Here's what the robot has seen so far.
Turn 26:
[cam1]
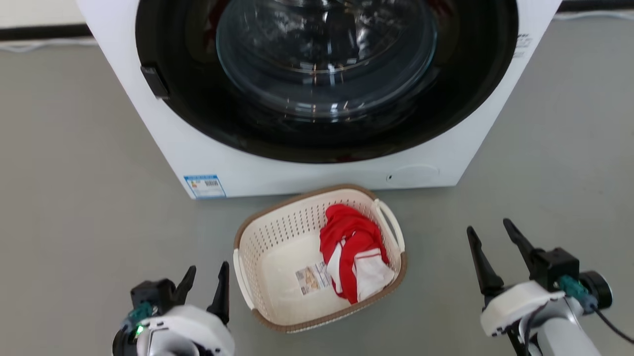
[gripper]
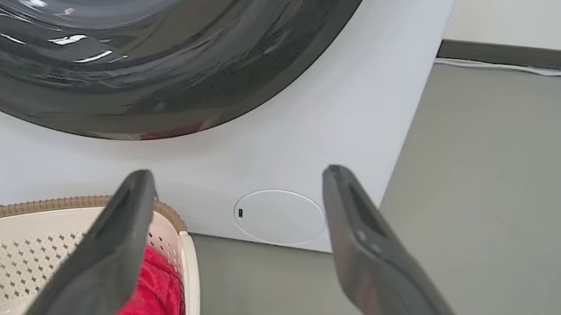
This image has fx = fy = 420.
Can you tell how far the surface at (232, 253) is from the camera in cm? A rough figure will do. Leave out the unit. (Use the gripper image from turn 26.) 55
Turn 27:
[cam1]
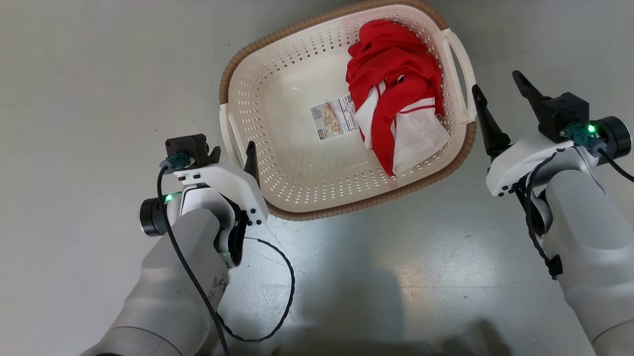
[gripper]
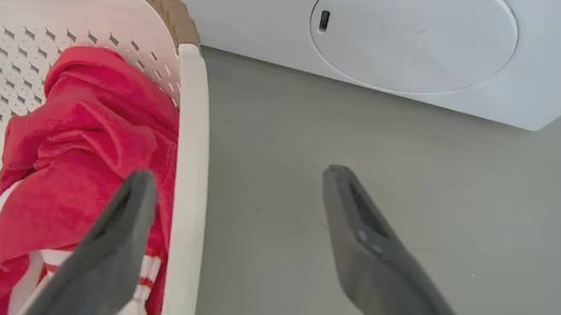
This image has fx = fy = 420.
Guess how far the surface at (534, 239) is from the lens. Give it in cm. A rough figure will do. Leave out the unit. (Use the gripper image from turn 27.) 28
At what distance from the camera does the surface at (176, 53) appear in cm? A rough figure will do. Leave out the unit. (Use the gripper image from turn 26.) 31
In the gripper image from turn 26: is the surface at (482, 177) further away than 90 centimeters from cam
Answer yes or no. No.
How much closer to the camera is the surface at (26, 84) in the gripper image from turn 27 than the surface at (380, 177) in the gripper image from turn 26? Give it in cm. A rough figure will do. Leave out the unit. 19
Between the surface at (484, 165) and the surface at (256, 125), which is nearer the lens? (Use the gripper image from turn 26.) surface at (256, 125)
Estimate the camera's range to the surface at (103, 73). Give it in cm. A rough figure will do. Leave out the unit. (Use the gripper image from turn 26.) 32
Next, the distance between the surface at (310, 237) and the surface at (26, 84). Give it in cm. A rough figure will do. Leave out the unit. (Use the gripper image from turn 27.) 20
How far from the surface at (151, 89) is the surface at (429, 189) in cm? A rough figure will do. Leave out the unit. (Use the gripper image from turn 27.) 19
